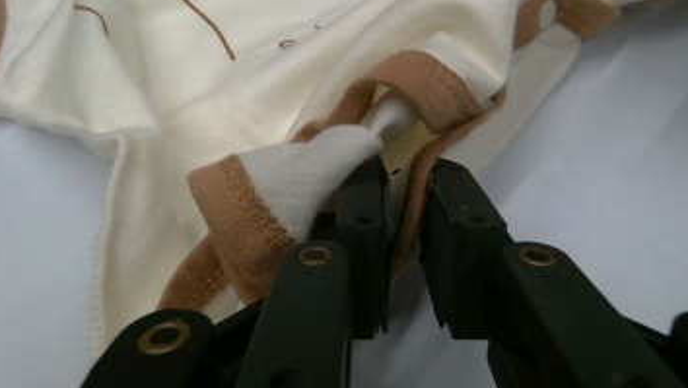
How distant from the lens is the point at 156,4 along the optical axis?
15.8 cm

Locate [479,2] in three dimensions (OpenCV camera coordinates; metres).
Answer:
(0.028, -0.040, 0.085)

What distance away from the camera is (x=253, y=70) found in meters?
0.13

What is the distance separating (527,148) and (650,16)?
79mm

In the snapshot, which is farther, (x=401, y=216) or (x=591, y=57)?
(x=591, y=57)

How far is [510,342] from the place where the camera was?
63mm

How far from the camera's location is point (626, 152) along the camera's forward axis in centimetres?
11.9

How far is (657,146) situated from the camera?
11.9 centimetres

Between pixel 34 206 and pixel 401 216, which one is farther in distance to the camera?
pixel 34 206

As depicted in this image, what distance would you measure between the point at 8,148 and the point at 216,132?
67 mm

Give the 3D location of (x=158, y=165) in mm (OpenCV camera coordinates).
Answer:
(-43, -7, 101)

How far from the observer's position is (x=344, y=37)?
0.386 ft

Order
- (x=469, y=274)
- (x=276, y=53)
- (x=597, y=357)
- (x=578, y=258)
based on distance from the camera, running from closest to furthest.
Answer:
1. (x=597, y=357)
2. (x=469, y=274)
3. (x=578, y=258)
4. (x=276, y=53)

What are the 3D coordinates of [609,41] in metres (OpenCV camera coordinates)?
(0.092, -0.053, 0.139)

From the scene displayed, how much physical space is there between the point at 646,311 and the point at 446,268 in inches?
2.47

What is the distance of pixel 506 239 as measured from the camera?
70mm

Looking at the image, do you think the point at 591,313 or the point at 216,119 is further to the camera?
the point at 216,119

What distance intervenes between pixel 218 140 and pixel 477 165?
0.07 metres

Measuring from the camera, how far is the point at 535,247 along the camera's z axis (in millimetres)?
67

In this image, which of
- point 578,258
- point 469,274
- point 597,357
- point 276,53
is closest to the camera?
point 597,357

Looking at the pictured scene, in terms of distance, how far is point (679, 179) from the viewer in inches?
4.49

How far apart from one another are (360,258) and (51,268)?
90 millimetres

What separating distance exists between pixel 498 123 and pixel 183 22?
11.6 centimetres
